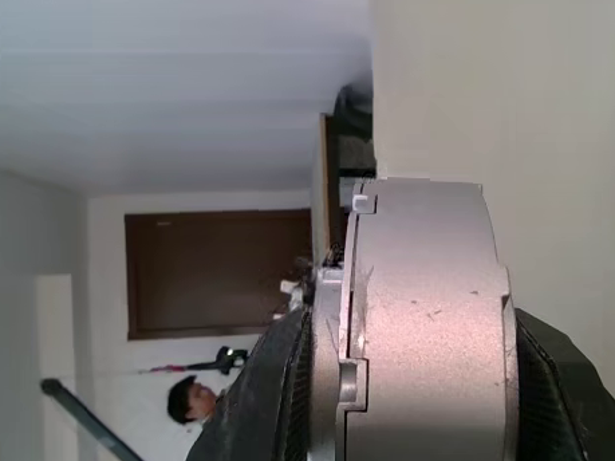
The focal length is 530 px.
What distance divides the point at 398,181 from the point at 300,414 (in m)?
0.051

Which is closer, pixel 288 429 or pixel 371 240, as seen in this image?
pixel 288 429

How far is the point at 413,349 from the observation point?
0.258ft

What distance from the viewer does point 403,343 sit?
7.9cm

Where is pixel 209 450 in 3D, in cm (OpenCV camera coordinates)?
(-1.2, 2.8, 6.7)

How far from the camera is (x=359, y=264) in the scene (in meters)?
0.088

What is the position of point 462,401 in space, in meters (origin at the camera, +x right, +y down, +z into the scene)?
(0.023, 0.025, 0.075)

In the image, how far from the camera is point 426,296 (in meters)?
0.083

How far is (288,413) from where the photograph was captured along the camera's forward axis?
0.068 m

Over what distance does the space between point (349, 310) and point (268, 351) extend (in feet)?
0.046

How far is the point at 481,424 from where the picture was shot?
0.074m

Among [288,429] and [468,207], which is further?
[468,207]

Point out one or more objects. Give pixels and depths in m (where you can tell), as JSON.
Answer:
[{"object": "person", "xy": [190, 401]}, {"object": "lid", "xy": [428, 370], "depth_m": 0.077}]

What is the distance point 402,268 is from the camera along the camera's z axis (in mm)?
86

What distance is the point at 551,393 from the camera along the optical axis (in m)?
0.069

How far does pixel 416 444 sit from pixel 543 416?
18 mm
